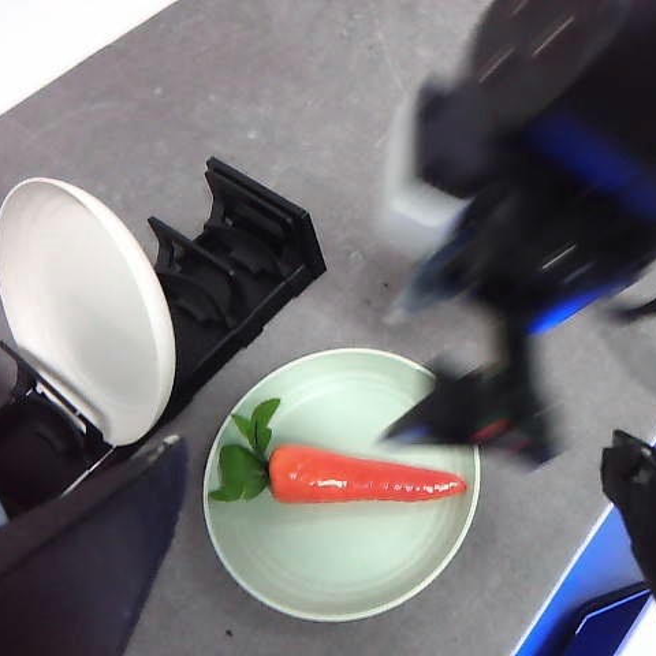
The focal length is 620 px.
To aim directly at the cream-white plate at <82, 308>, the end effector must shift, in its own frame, down.
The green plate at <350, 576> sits 33.1 cm from the gripper's fingertips.
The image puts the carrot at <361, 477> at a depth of 43.8 cm.
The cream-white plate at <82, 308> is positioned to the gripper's left.
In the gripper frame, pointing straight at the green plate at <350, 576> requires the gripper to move down.
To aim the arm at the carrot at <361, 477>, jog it 2.7 cm to the left and 18.0 cm down.
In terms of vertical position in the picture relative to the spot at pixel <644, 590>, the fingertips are further up.
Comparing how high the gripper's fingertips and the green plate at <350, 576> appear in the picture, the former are higher.
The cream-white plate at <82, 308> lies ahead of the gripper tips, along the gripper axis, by 34.3 cm.
